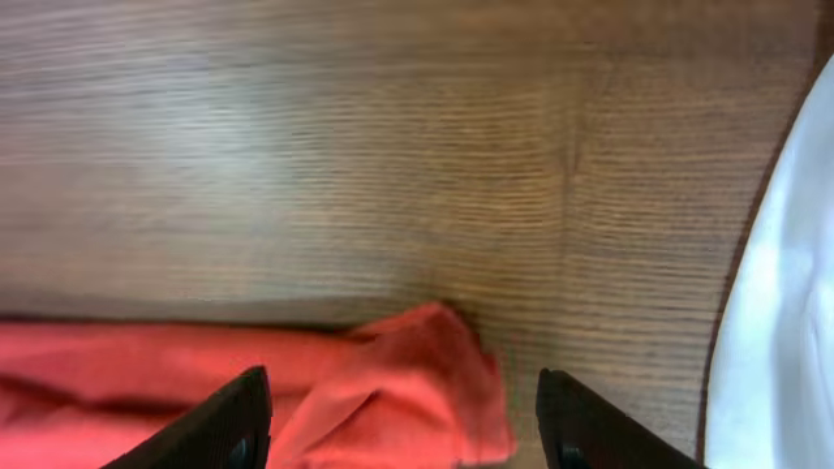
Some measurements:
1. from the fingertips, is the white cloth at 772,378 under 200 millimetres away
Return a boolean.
true
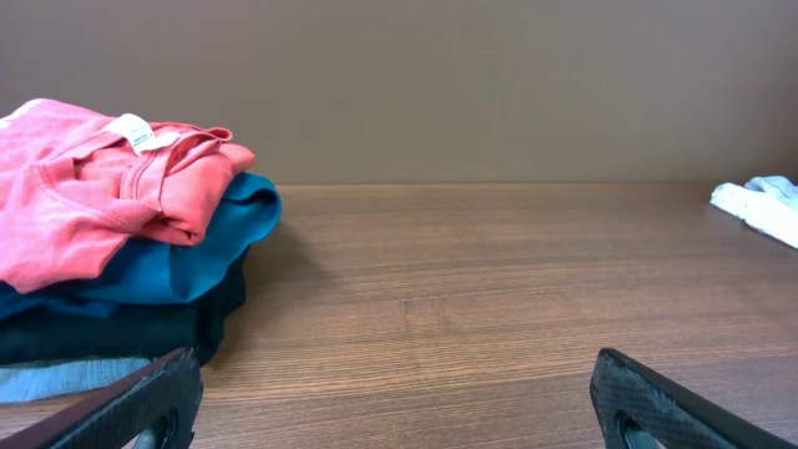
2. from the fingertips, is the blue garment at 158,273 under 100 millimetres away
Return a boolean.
false
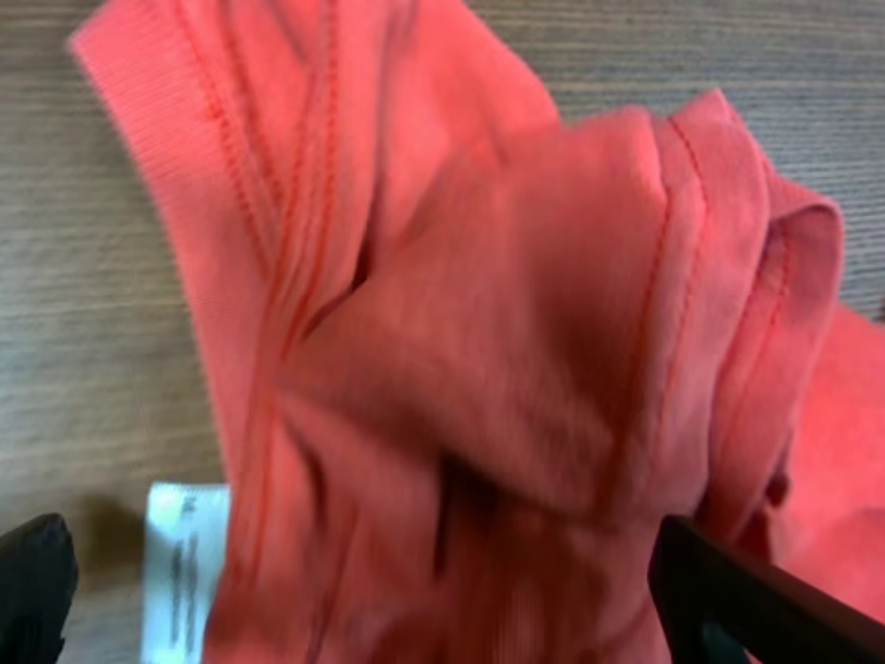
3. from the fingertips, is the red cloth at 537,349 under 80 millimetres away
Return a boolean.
true
